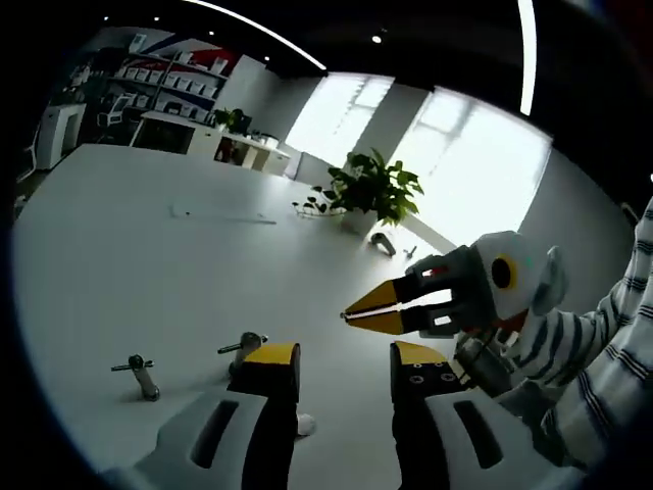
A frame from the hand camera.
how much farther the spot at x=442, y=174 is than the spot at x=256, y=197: 1.55 metres
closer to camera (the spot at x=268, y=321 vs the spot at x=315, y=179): the spot at x=268, y=321
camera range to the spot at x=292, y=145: 3.67 metres
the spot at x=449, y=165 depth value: 2.17 metres
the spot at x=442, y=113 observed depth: 2.14 metres
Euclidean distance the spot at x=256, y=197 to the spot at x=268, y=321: 0.52 metres
